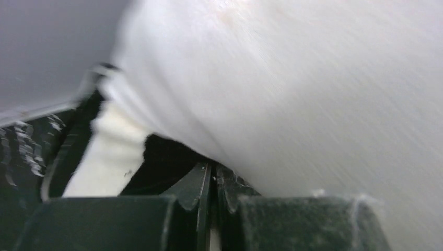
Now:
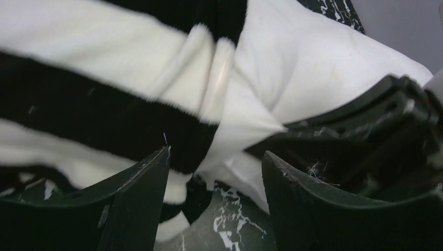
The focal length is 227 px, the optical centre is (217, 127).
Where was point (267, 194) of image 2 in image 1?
on the gripper
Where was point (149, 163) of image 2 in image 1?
on the gripper
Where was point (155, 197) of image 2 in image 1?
on the gripper
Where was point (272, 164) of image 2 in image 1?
on the gripper
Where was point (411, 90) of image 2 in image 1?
moved
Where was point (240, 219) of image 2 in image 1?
out of view
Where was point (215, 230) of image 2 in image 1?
out of view
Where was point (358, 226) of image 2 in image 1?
on the gripper
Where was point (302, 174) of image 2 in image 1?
on the gripper
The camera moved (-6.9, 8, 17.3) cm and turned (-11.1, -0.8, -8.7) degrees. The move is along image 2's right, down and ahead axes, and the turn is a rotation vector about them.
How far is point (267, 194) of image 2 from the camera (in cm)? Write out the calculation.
Match in image 1: it moves with the camera, so can't triangulate
Depth by eye: about 13.1 cm
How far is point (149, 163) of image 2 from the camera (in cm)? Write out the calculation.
Match in image 1: it moves with the camera, so can't triangulate
Depth by eye: about 11.2 cm
